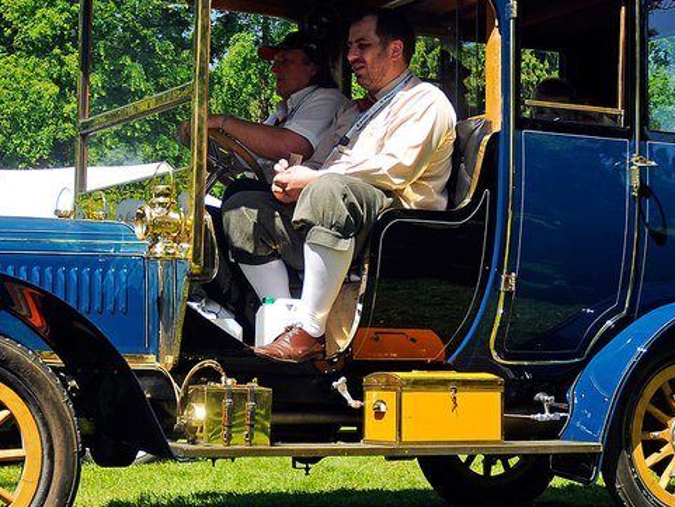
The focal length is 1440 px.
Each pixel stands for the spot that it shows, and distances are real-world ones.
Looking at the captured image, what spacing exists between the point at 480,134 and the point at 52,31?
88.4 ft

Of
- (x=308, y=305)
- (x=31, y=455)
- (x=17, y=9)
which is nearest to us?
(x=31, y=455)

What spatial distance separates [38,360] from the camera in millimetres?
5456

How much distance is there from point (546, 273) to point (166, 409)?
2.05 m

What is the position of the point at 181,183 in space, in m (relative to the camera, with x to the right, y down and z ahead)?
(-0.68, -0.30, 6.22)

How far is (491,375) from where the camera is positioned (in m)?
6.80

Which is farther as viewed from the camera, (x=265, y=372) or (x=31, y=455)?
(x=265, y=372)

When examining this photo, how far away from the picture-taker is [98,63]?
7.63 m

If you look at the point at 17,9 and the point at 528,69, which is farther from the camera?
the point at 17,9

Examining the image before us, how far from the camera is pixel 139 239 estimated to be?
618cm

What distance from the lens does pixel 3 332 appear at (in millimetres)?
5985

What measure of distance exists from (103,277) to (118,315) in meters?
0.17

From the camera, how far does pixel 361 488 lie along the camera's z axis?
340 inches

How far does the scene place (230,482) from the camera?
858cm

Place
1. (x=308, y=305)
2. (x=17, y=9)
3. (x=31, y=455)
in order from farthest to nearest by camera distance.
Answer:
(x=17, y=9), (x=308, y=305), (x=31, y=455)

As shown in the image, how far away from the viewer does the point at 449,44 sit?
720 cm

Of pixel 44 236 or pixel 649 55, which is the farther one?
pixel 649 55

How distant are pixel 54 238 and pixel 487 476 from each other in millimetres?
3144

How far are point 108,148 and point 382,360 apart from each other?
1.78 meters

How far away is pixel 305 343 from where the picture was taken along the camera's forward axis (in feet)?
21.2

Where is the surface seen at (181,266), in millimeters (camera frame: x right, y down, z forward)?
(-665, 54, 6115)

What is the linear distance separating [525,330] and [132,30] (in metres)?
2.47

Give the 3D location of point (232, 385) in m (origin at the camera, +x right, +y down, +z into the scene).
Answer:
(-0.44, 0.54, 5.94)
